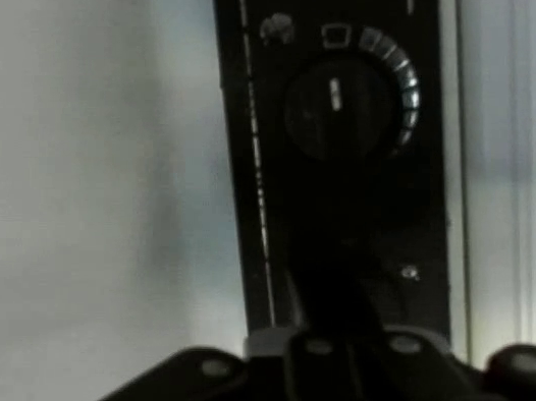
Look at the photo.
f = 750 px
Measured across, the round dark knob comes to 2.5 centimetres.
Along the camera's viewing axis, the round dark knob is 16.9 centimetres out.
